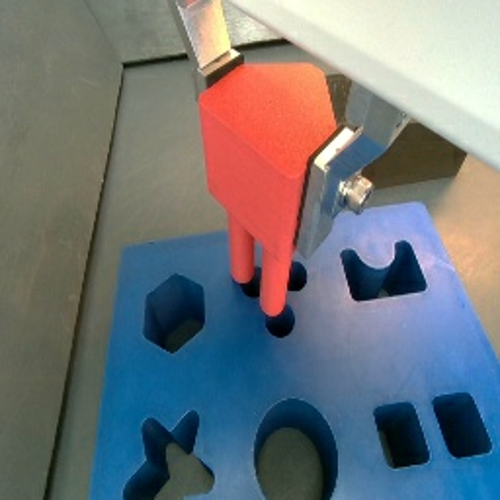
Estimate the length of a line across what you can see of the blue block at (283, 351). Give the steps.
Real span ≈ 22.9 cm
Edges: (108, 351), (493, 351)
Span in the image = 493 - 108 = 385 px
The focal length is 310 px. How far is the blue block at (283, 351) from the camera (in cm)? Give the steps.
Depth = focal length × real span / span in the image = 310 × 22.9 / 385 = 18.4 cm
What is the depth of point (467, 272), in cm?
25.8
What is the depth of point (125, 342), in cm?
19.1
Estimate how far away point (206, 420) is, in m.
0.17
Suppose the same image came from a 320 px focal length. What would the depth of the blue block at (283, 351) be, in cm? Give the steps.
Depth = focal length × real span / span in the image = 320 × 22.9 / 385 = 19.0 cm
